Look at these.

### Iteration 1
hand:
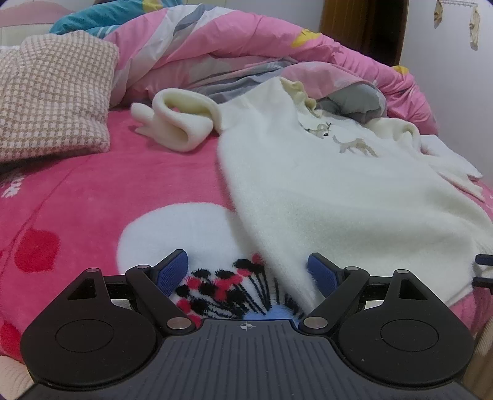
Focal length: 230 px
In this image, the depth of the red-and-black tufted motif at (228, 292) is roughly 5.3 inches.
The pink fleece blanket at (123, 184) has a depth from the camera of 8.1 inches.
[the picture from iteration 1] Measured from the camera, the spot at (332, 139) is 16.7 inches away.
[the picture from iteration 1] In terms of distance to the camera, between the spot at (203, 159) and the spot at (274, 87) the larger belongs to the spot at (274, 87).

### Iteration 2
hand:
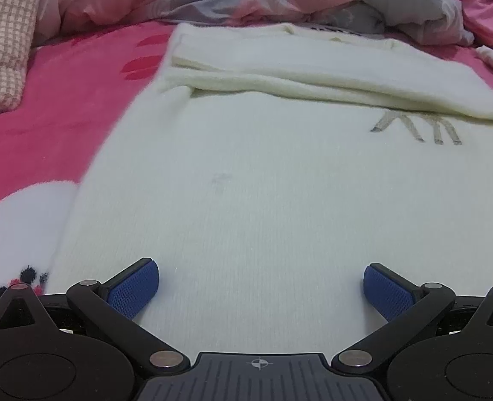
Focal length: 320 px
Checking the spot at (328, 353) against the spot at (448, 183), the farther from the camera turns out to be the spot at (448, 183).
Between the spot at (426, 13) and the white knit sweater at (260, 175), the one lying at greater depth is the spot at (426, 13).
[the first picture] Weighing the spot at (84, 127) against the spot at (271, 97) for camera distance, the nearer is the spot at (84, 127).
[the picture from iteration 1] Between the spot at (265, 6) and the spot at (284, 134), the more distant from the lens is the spot at (265, 6).
